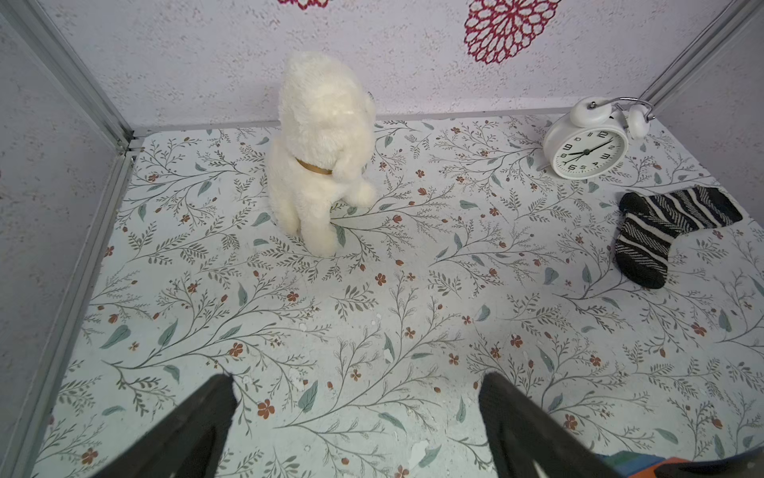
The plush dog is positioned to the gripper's left.
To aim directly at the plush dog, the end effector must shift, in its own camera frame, up.
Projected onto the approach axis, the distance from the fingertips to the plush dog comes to 226 millimeters.
